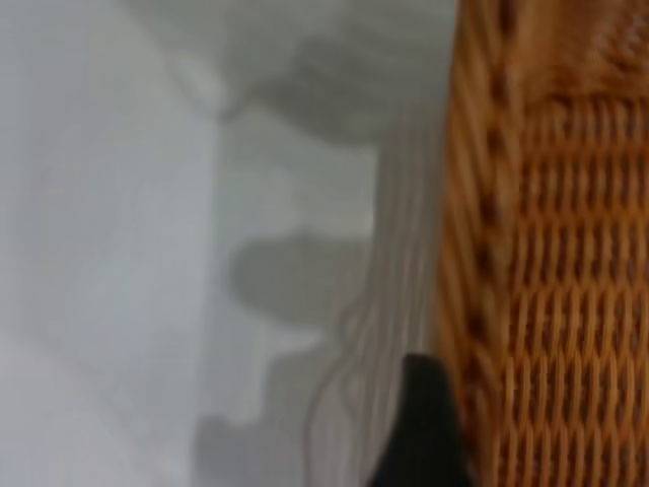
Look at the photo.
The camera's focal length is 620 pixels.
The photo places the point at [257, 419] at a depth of 24cm.
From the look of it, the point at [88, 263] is 24cm from the camera.
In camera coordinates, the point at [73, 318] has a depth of 24cm.
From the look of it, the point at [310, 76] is 25cm from the camera.
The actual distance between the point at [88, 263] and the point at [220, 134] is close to 7cm.
